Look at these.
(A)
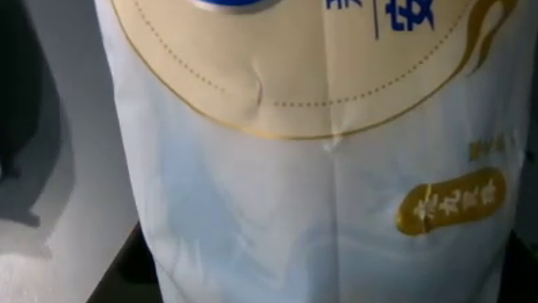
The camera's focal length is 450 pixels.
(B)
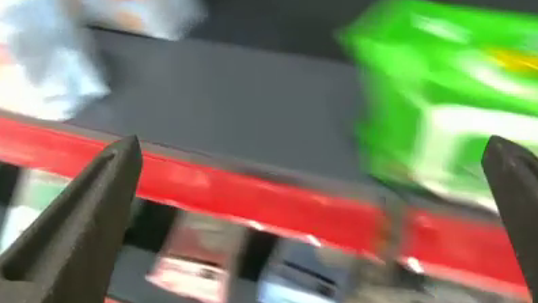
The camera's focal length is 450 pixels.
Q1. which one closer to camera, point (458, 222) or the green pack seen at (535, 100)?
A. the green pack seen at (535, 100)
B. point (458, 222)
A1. A

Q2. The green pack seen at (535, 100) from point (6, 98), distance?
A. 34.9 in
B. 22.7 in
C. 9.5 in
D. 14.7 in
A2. D

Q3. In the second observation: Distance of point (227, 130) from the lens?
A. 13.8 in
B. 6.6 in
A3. A

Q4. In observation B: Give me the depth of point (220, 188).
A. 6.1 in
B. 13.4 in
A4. B

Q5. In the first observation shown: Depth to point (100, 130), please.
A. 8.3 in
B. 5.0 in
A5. A

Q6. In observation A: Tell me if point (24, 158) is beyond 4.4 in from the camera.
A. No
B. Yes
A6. B

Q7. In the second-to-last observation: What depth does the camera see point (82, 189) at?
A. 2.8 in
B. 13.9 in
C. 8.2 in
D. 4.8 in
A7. C

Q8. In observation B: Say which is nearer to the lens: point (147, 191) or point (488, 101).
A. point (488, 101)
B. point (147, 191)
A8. A

